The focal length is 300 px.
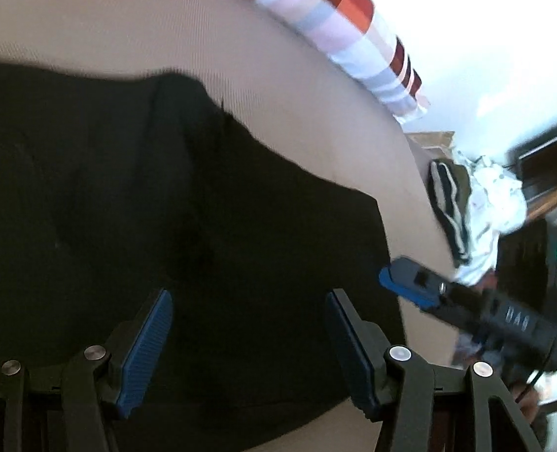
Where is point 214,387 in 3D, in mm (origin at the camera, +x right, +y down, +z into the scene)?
(-34, 92, 151)

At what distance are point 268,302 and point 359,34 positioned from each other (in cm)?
49.0

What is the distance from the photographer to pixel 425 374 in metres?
0.067

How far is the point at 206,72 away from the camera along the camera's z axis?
9.89 inches

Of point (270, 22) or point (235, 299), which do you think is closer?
point (235, 299)

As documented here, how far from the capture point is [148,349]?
0.092 m

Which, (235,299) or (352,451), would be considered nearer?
(235,299)

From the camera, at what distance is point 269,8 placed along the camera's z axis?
399 mm

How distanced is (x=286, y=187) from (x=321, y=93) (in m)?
0.253

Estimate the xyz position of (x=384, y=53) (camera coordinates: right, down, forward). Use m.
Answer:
(0.217, -0.333, 0.504)

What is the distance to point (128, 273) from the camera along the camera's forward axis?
13.8 centimetres

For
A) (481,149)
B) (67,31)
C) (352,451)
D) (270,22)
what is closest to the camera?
(67,31)

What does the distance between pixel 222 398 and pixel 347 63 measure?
59.1 centimetres

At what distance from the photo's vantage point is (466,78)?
713 millimetres

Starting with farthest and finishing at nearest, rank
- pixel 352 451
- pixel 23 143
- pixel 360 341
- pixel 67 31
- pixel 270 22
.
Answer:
pixel 270 22, pixel 352 451, pixel 67 31, pixel 23 143, pixel 360 341

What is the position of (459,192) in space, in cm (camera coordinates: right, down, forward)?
(61.3, -10.5, 89.3)

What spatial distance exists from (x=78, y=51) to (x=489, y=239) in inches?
51.74

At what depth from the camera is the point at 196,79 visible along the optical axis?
0.671ft

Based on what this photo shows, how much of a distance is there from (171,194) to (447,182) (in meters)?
0.930

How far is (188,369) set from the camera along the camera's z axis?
5.71 inches

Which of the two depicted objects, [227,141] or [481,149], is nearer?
[227,141]

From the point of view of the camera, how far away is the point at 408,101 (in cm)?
66.7
